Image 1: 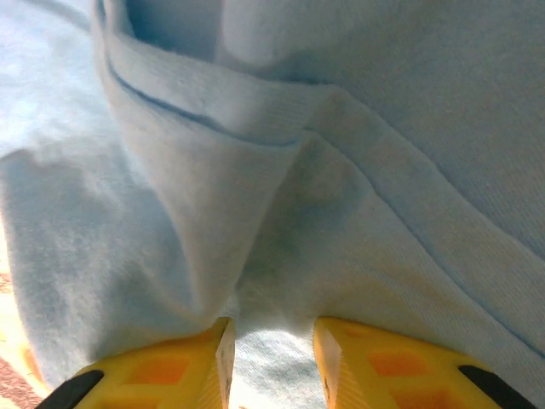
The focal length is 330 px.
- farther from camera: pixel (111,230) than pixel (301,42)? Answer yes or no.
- Yes
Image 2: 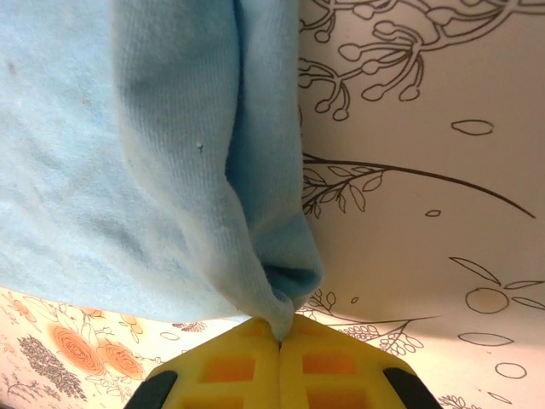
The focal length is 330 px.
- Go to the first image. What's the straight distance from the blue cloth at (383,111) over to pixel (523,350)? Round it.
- 6 cm
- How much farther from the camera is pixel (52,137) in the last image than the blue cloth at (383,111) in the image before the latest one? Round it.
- 3 cm
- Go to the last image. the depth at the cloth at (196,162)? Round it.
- 6 cm
